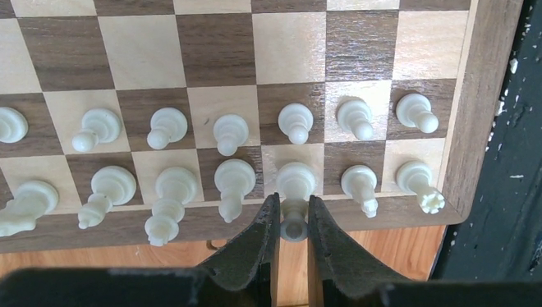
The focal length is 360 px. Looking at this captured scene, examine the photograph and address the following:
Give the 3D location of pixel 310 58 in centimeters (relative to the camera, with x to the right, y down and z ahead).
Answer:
(1.8, -4.1, 15.4)

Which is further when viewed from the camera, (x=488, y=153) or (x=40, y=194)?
(x=488, y=153)

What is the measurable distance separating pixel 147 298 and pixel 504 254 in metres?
0.273

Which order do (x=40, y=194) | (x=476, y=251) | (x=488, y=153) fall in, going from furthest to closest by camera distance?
1. (x=476, y=251)
2. (x=488, y=153)
3. (x=40, y=194)

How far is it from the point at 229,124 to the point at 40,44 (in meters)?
0.082

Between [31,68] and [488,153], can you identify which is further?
[488,153]

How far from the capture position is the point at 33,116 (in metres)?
0.165

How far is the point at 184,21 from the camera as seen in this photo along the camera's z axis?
0.148 metres

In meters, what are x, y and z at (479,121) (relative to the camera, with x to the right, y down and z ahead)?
(0.103, -0.016, 0.167)

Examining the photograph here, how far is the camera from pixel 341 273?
7.1 cm

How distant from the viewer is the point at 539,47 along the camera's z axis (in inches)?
6.98

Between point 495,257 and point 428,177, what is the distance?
0.385 feet

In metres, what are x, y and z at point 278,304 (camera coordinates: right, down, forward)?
(0.006, 0.108, 0.251)

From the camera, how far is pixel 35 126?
167 millimetres

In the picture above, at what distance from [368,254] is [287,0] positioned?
4.22 inches

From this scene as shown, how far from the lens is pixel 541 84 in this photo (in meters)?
0.185

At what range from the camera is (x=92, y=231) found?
19.2 centimetres

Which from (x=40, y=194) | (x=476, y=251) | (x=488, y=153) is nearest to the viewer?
(x=40, y=194)

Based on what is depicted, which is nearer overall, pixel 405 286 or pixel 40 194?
pixel 405 286

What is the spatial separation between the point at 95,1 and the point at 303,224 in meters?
0.119

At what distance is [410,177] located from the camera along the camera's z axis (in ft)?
0.560

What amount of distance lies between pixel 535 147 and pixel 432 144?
0.085m

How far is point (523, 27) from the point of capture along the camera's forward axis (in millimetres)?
173
